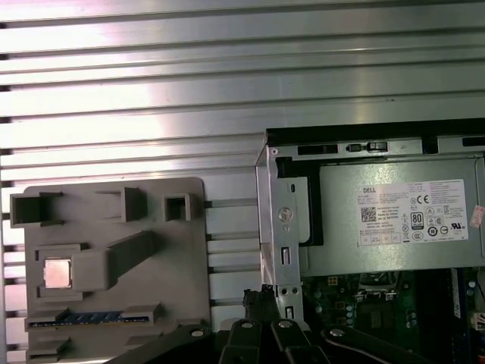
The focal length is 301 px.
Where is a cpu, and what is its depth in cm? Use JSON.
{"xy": [57, 273], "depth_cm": 34.4}
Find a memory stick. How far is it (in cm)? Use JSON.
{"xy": [92, 316], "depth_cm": 34.6}
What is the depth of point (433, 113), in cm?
37.1
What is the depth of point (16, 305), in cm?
36.3
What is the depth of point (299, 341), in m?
0.100
